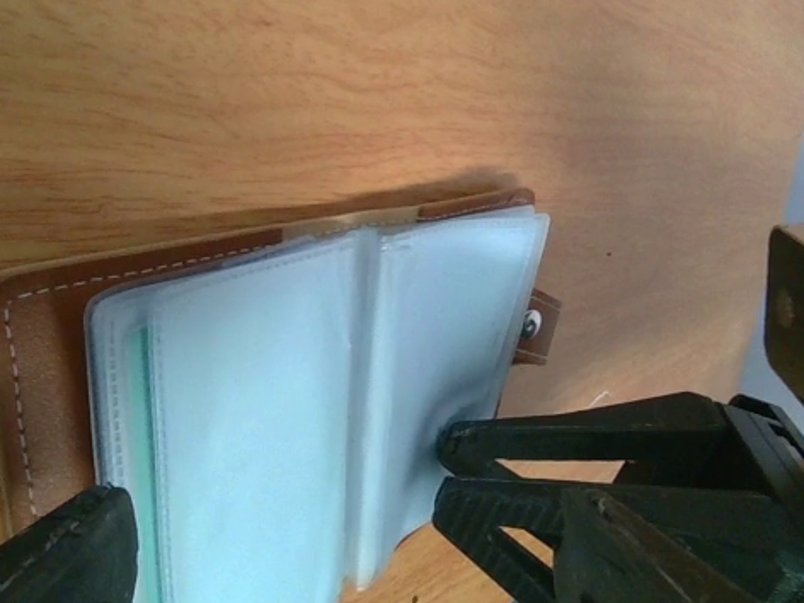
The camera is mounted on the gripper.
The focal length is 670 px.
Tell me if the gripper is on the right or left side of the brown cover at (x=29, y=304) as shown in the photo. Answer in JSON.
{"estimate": "right"}
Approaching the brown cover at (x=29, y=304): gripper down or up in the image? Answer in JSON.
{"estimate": "up"}
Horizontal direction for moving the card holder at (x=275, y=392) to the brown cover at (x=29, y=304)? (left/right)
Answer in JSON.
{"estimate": "left"}
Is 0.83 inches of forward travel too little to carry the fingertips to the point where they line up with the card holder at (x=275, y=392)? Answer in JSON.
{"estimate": true}
